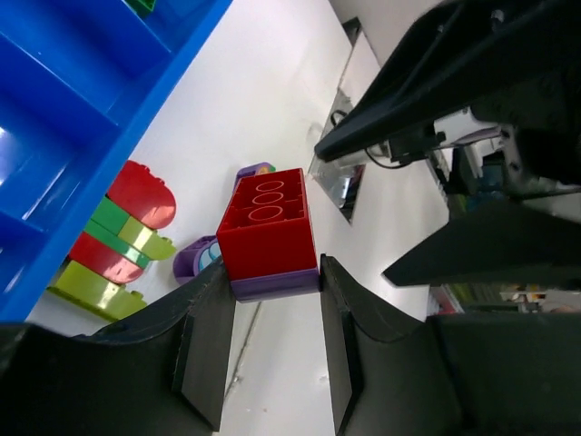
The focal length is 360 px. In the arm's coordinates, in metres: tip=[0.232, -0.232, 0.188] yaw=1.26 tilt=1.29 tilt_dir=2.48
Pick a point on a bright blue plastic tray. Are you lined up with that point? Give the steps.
Bright blue plastic tray: pixel (89, 72)
Where the gripper would land if it went straight down: (112, 283)
Gap right in the picture ≈ -0.030 m
Gap up in the picture ≈ 0.165 m
Picture right, in the arm's axes = (cos(yaw), sin(yaw)) = (cos(1.26), sin(1.26)) = (0.306, 0.952)
Picture up, in the arm's axes = (-sin(yaw), cos(yaw)) = (-0.952, 0.306)
Move = gap right × picture right + gap up × picture up = -0.030 × (0.306, 0.952) + 0.165 × (-0.952, 0.306) = (-0.166, 0.022) m
New position = tip + move = (0.232, -0.232) + (-0.166, 0.022) = (0.066, -0.210) m
Length of the move = √((-0.166)² + 0.022²) = 0.167 m
Lined up (within 0.02 m)? 0.167 ≥ 0.02, so no
